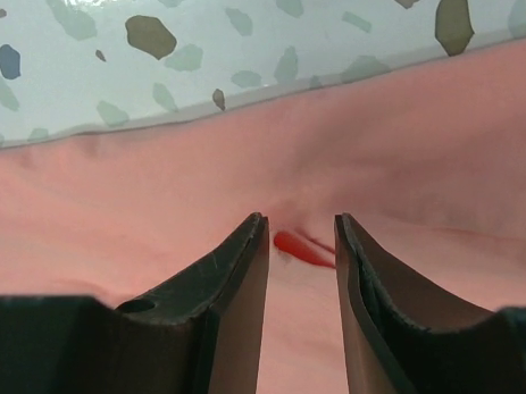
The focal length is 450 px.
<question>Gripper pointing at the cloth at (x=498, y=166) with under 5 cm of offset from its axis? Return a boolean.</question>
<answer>false</answer>
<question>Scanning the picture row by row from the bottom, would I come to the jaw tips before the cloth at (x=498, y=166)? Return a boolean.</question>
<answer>true</answer>
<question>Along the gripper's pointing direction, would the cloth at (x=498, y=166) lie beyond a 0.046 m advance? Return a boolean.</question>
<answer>false</answer>
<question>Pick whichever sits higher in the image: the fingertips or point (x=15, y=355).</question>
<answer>the fingertips</answer>
